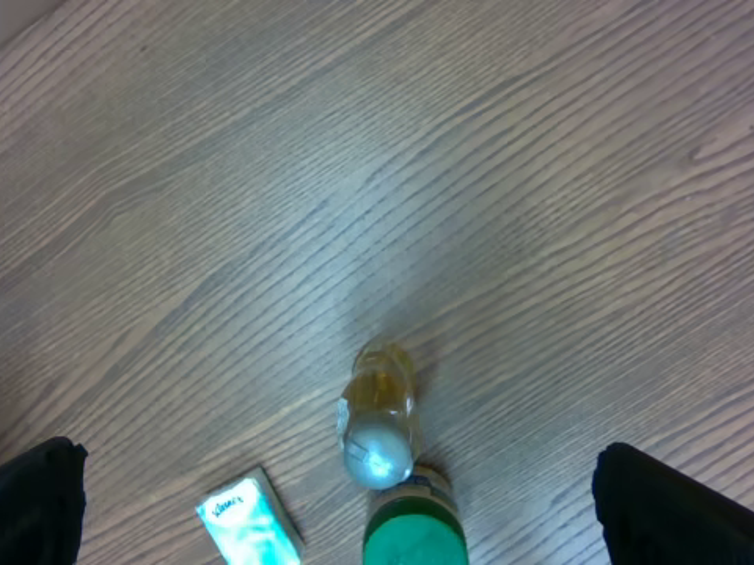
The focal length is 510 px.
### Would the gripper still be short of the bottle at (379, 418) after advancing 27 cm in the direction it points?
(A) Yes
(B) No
B

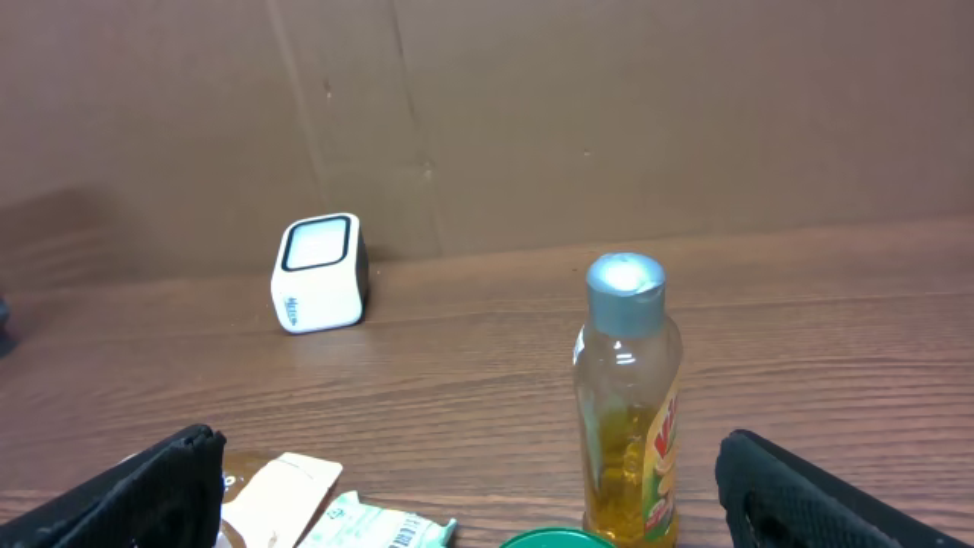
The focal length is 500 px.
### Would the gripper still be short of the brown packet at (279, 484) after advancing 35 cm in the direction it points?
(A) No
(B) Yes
A

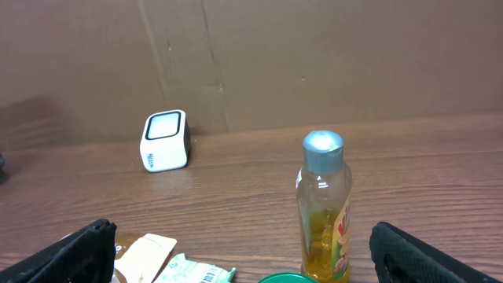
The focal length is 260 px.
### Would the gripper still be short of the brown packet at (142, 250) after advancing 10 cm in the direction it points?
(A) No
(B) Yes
B

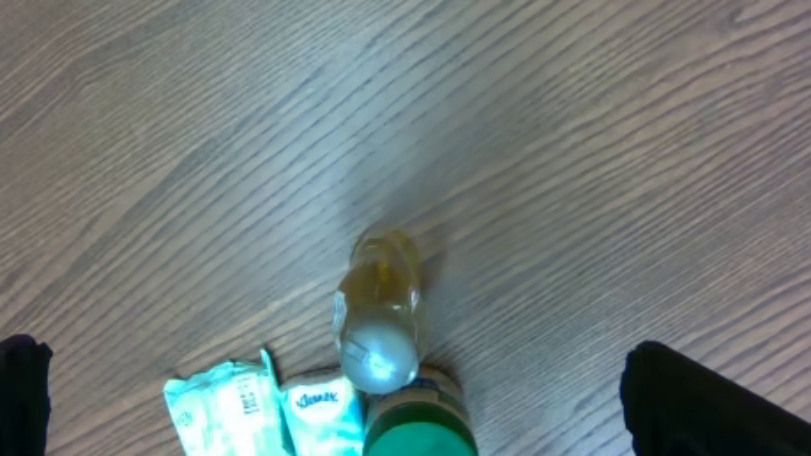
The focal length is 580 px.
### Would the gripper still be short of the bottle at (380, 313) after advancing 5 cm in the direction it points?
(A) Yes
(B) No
A

